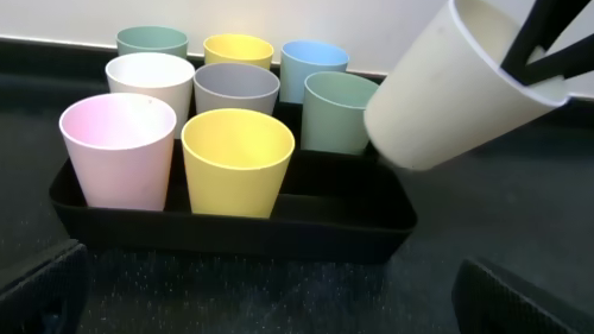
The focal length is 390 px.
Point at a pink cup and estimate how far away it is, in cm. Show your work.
Location: (115, 125)
Opposite edges: (113, 207), (119, 92)
Span in the image = sqrt((119 - 113)^2 + (207 - 92)^2) = 115 px
True span: about 8.3 cm
Depth = focal length * true span / span in the image = 390 * 8.3 / 115 = 28.1 cm
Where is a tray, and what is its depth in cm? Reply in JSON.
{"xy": [348, 206], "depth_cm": 33.8}
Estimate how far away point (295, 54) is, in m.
0.430
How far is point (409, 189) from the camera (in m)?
0.372
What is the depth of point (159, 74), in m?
0.351
